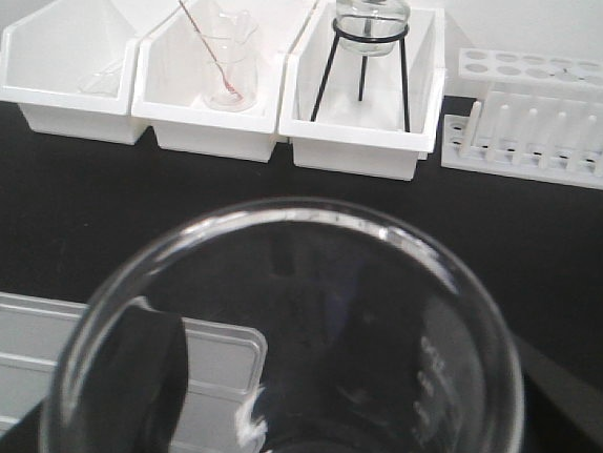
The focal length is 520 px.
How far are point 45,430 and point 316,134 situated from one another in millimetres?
460

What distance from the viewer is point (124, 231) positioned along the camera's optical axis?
48.8 cm

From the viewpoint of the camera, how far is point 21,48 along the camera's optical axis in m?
0.574

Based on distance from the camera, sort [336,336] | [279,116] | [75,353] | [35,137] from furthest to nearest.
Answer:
[35,137], [279,116], [336,336], [75,353]

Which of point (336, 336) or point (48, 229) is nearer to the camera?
point (336, 336)

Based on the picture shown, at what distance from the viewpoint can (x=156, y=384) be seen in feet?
0.272

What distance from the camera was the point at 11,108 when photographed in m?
0.650

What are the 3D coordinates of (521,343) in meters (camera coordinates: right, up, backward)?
(0.038, -0.020, -0.092)

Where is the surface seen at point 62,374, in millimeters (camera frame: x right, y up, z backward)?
(-38, -23, -83)

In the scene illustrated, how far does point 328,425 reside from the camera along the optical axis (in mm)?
123

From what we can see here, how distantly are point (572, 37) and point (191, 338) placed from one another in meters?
0.677

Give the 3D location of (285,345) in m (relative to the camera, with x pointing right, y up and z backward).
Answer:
(-0.004, -0.027, -0.120)

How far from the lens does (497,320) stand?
3.47 inches

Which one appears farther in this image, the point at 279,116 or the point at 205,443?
the point at 279,116

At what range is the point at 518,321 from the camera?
1.380ft

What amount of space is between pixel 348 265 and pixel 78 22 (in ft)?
2.206

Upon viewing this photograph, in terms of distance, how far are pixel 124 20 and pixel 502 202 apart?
21.54 inches

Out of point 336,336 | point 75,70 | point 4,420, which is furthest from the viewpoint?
point 75,70

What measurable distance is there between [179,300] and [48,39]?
0.622 meters

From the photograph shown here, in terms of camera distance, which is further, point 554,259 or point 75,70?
point 75,70

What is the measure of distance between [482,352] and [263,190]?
458mm

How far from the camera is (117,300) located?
9.3 cm

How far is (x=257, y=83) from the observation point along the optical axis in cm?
67.3
